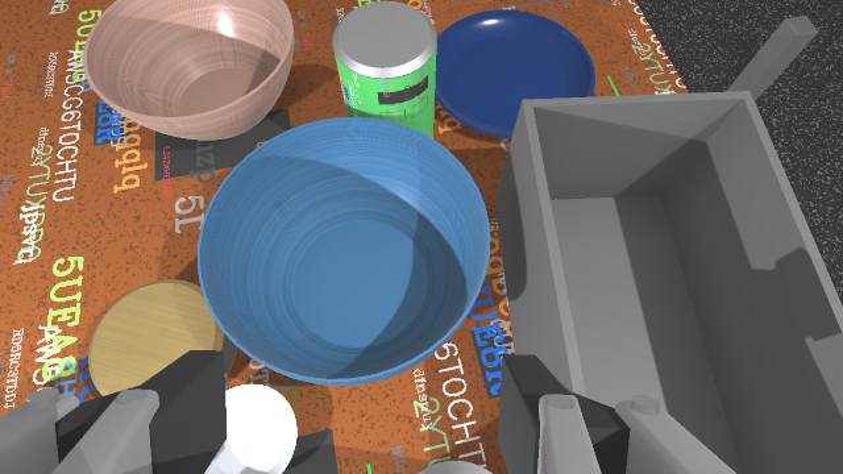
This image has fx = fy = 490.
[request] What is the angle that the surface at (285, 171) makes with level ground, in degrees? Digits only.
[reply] 76
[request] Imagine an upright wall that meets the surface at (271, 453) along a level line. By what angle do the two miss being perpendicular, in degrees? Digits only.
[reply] 1
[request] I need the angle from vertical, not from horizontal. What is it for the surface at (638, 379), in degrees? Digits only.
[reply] 90
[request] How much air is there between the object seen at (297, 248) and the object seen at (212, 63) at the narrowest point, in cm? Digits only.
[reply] 5
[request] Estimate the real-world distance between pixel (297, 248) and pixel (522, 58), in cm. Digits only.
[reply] 27
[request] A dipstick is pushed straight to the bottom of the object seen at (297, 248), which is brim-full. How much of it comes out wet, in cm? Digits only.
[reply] 8
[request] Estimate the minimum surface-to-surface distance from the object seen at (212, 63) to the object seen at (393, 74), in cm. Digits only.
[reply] 5
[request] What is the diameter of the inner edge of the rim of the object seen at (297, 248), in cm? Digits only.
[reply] 17
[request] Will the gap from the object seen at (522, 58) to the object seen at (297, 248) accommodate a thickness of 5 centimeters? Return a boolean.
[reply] true
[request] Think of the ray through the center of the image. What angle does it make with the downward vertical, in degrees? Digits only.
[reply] 25
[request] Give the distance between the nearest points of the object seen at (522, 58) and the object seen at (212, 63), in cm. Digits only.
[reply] 11
